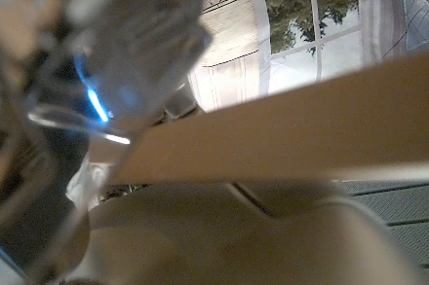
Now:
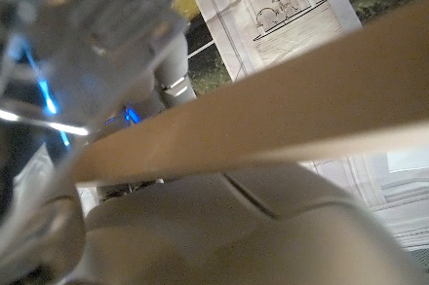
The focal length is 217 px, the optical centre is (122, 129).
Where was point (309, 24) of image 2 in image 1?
[235, 12]
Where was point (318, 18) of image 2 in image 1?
[241, 8]
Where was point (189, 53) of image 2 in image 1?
hidden
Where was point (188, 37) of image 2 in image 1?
hidden
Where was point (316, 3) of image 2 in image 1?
out of view
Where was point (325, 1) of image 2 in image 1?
out of view
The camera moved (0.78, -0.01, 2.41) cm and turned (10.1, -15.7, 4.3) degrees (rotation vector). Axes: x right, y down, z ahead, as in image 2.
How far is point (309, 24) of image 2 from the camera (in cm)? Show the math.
In image 1: (235, 12)
Lens distortion: small, but non-square pixels can throw off triangulation
Depth by eye ≈ 36.7 cm
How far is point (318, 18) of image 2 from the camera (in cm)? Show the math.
In image 1: (241, 8)
Lens distortion: small, but non-square pixels can throw off triangulation
Depth by eye ≈ 36.2 cm
